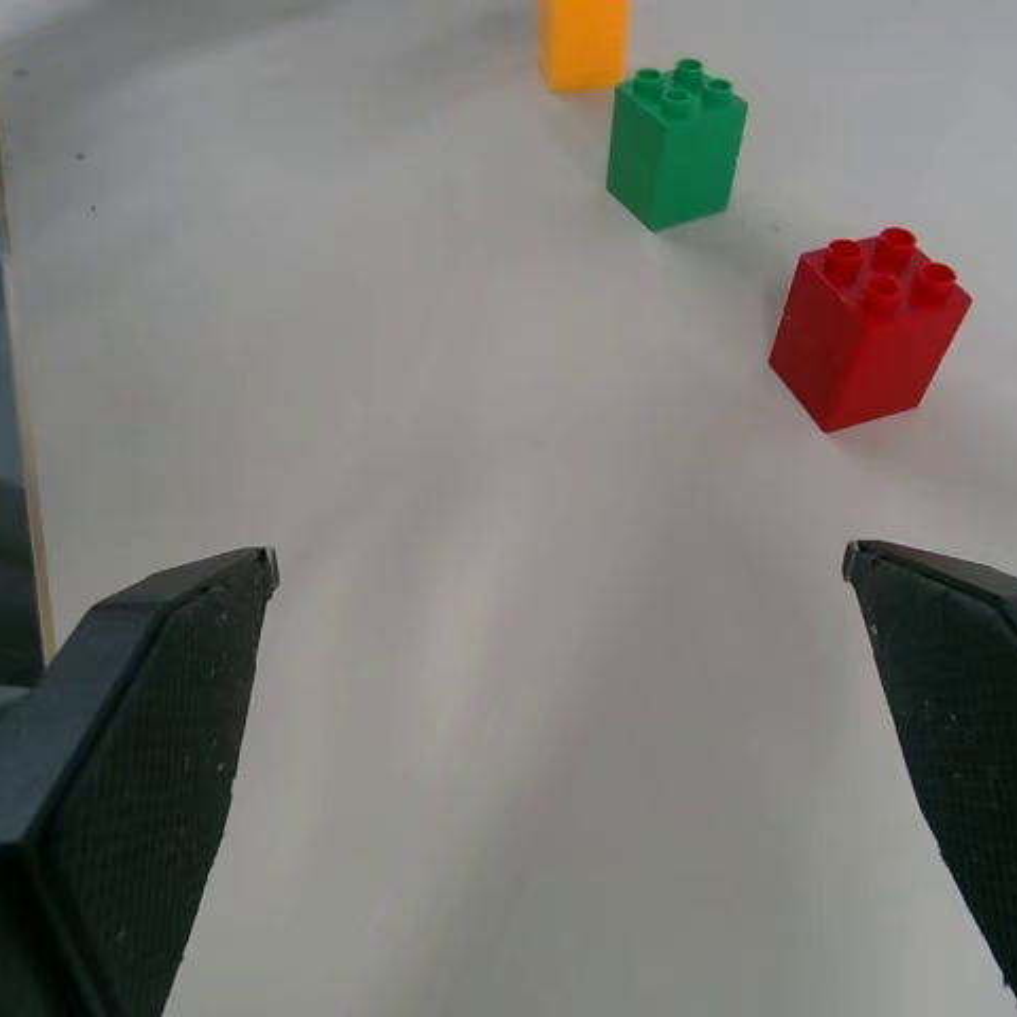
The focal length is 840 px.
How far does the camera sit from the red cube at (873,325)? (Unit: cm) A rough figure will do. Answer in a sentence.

In this image, the depth of the red cube at (873,325) is roughly 20 cm.

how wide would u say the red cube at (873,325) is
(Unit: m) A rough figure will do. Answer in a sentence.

Measured across, the red cube at (873,325) comes to 0.04 m.

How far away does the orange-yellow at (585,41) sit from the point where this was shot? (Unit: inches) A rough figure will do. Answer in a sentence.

The orange-yellow at (585,41) lies at roughly 13 in from the camera.

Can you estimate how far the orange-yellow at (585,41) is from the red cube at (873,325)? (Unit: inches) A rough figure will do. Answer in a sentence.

Measured point to point, the red cube at (873,325) and the orange-yellow at (585,41) are 8 in apart.

